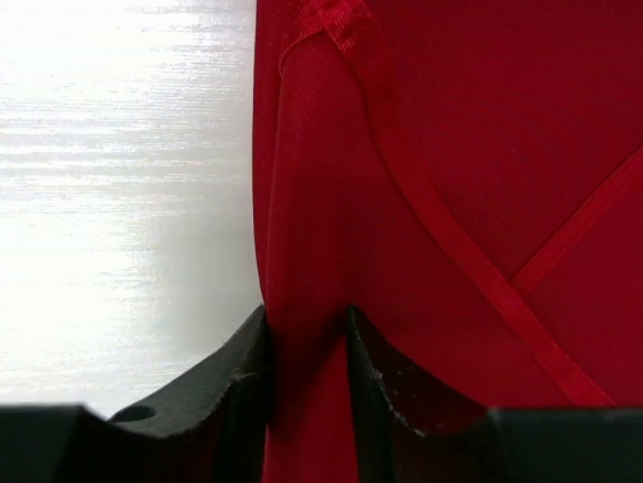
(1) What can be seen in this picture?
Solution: Red fabric, a pale surface, dark gripper fingers
(2) At what distance from the camera does the stitched hem located at x=334, y=22 appear?
Solution: 135 mm
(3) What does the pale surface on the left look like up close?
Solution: It has faint horizontal streaks, with a bright shine on it.
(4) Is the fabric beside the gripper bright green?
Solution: No, it's red.
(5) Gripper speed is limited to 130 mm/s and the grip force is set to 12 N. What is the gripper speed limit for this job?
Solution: The gripper speed limit is 130 mm/s.
